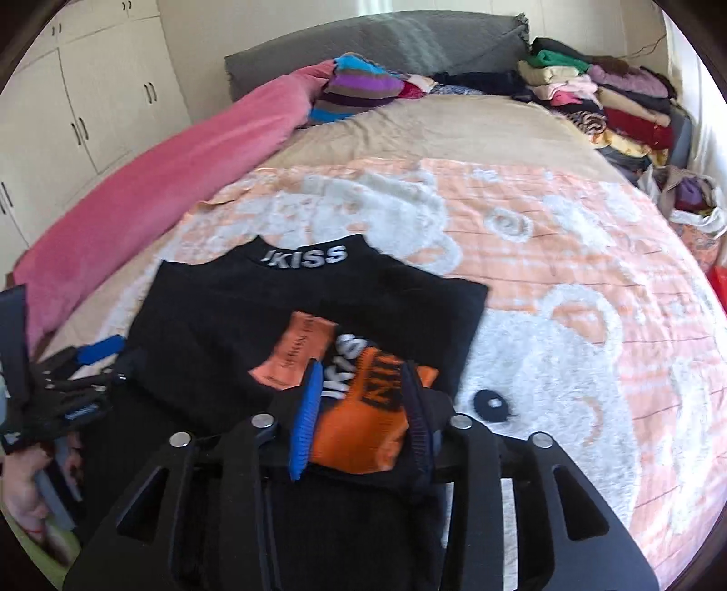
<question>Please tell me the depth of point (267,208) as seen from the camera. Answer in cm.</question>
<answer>Looks like 43.0 cm.</answer>
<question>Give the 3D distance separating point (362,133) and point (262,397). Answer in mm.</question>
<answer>742 mm</answer>
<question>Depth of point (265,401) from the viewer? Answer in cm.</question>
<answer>About 17.1 cm from the camera.</answer>
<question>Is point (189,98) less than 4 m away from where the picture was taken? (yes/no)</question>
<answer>Yes</answer>
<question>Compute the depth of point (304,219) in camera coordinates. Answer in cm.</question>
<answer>About 38.2 cm.</answer>
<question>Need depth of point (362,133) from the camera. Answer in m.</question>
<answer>0.686 m.</answer>
